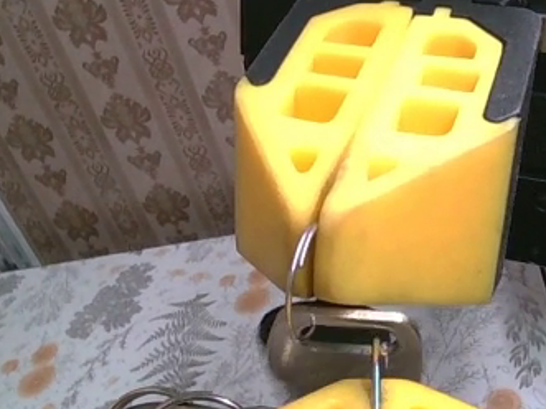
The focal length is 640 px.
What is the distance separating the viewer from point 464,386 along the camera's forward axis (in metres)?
0.529

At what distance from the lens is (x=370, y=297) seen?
97 mm

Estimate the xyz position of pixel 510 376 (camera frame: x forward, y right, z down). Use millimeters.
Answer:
(521, 198, 144)

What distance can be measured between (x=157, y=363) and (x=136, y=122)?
1.058 ft

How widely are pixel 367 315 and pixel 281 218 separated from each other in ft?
0.067

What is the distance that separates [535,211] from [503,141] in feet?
0.204

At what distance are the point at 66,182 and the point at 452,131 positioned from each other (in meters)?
0.886

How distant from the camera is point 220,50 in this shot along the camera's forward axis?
77.5 cm

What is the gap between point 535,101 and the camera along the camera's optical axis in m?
0.146

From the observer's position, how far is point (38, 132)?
2.917ft

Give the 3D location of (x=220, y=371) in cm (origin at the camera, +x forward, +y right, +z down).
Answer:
(64.1, -4.9, 16.1)

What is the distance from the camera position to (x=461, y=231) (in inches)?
3.94

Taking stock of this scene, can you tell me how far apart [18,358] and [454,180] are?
759mm

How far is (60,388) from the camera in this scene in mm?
699

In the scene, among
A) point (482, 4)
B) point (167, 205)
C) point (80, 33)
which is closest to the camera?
point (482, 4)

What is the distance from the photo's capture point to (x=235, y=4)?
74.0 cm

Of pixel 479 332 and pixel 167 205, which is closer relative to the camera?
pixel 479 332

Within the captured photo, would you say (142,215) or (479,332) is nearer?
(479,332)

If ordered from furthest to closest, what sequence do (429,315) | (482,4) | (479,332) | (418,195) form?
(429,315) → (479,332) → (482,4) → (418,195)

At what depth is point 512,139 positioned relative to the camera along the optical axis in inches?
3.87

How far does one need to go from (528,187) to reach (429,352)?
451 mm

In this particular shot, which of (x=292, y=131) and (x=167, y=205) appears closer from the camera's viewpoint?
(x=292, y=131)

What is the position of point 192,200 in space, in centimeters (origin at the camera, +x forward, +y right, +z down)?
(90.8, -10.8, -0.7)
